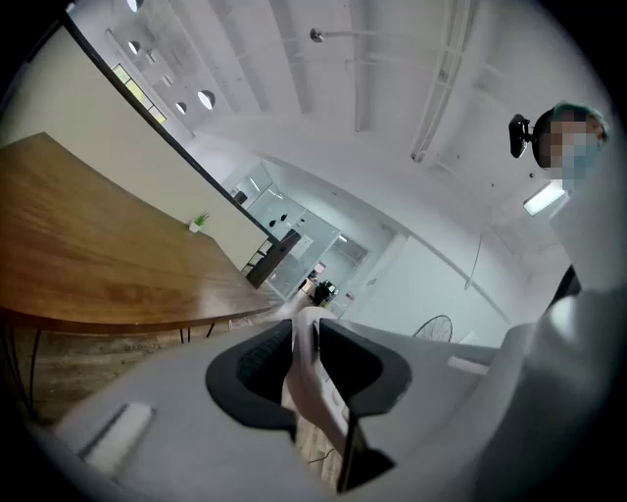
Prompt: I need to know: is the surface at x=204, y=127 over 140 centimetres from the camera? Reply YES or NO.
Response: YES

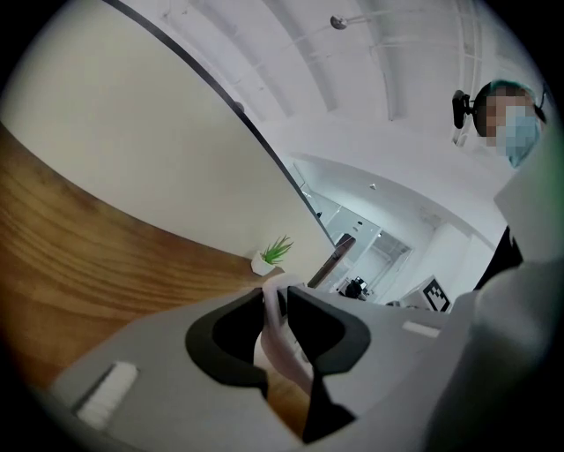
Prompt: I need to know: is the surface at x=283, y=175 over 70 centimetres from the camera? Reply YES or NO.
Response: NO

